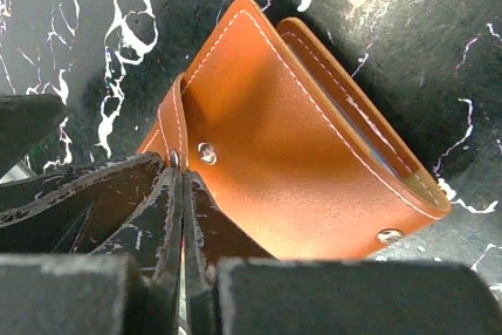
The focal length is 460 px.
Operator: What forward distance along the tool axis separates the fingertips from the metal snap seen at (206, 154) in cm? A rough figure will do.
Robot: 1 cm
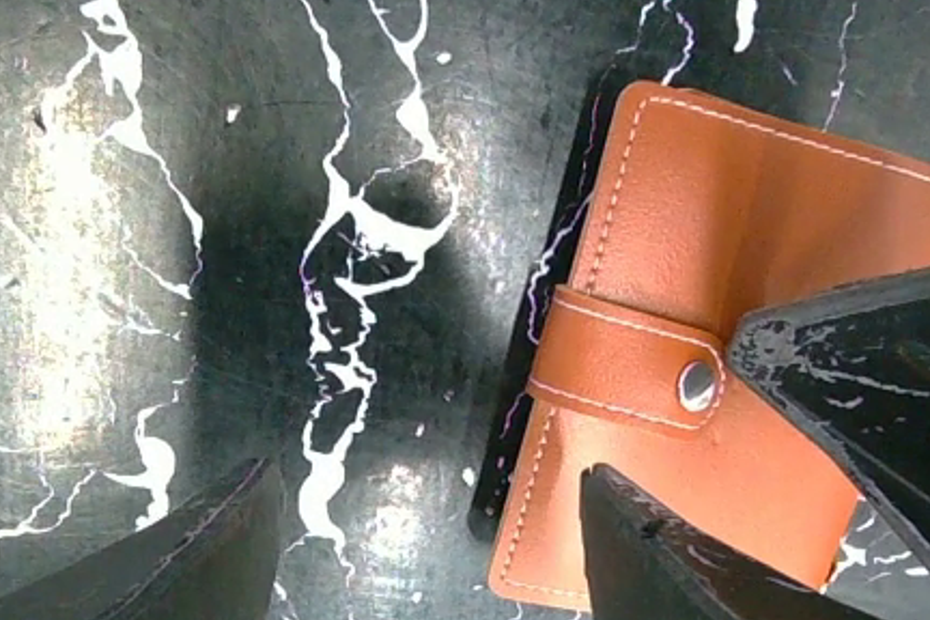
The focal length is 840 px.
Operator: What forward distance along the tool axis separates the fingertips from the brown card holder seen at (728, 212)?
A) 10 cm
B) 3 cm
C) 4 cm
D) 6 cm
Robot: C)
